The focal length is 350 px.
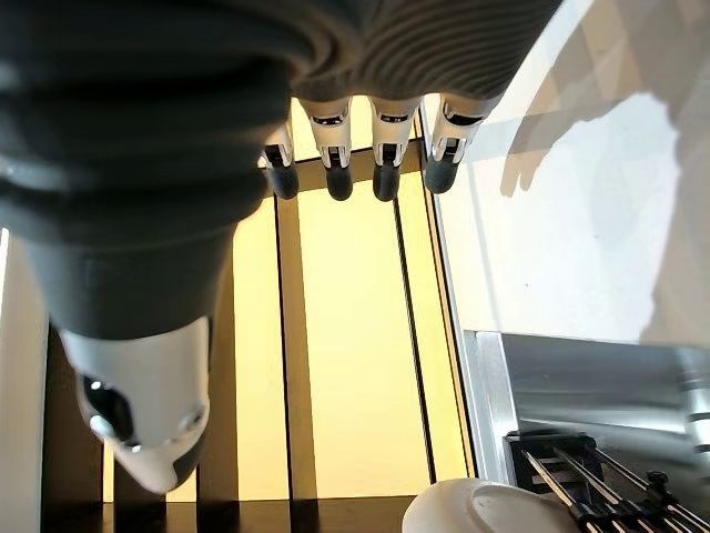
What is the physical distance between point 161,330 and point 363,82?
0.069 m

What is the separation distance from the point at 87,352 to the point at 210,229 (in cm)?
3.3

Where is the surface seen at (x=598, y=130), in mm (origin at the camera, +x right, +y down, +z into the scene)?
(113, -66, 152)

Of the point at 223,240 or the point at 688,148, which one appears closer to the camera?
the point at 223,240

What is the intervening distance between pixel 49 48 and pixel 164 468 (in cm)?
8.5

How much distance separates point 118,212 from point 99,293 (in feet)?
0.051

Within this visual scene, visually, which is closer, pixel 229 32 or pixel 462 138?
pixel 229 32

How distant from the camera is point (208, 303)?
71mm

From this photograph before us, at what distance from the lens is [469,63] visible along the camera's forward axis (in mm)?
78

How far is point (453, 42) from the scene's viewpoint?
0.235 feet

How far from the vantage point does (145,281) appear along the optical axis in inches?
2.40

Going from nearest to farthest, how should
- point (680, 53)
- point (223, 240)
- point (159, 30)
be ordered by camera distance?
point (159, 30) < point (223, 240) < point (680, 53)

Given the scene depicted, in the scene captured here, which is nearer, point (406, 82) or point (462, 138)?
point (406, 82)

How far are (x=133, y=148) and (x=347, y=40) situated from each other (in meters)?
0.040

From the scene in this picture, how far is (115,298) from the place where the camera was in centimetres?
6.0

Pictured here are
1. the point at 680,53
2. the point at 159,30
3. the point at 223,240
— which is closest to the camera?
the point at 159,30

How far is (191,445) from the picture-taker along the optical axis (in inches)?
3.40

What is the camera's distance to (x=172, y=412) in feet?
0.257

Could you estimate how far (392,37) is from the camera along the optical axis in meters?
0.068

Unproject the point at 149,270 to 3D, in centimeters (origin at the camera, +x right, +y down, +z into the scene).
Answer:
(-3.2, -0.2, 6.0)

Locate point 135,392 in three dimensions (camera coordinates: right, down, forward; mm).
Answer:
(-41, 22, 72)

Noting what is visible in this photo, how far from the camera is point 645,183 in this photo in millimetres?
136
